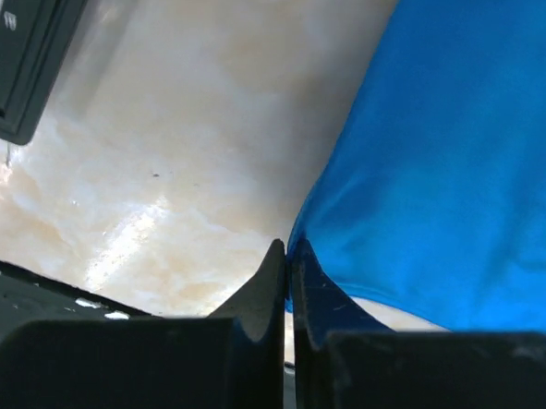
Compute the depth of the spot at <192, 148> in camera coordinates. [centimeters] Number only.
14.9

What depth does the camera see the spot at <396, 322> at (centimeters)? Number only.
22.3

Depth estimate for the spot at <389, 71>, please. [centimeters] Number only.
13.5

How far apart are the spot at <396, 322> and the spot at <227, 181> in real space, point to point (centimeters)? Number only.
13.1

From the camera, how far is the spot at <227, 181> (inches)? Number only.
6.4

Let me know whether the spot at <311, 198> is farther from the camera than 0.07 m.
Yep

